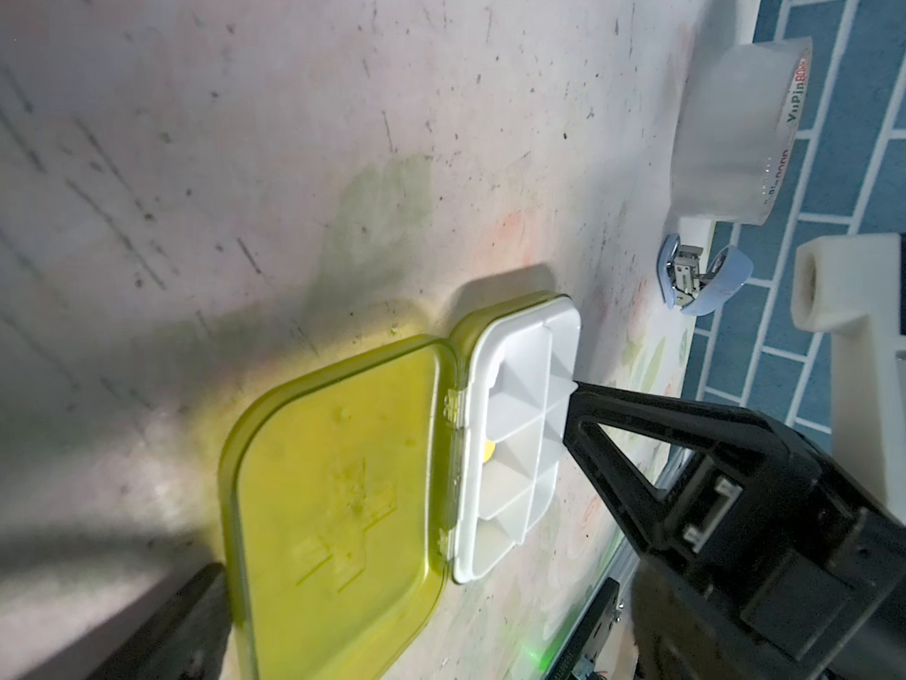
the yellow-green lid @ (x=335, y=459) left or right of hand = left
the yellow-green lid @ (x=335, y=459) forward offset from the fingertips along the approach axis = 0.023 meters
